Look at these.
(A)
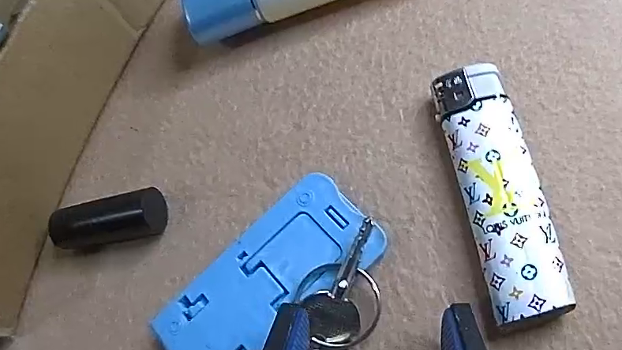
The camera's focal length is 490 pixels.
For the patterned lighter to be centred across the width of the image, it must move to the left.
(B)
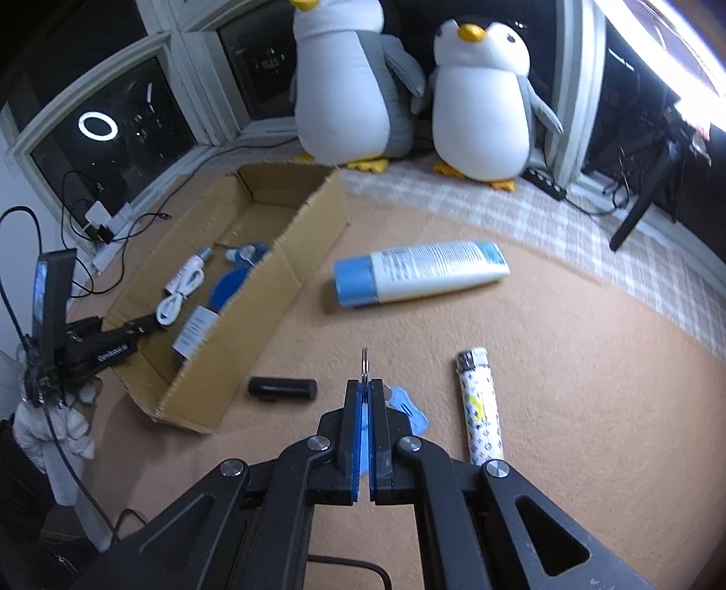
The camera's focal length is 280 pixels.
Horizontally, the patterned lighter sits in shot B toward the right.
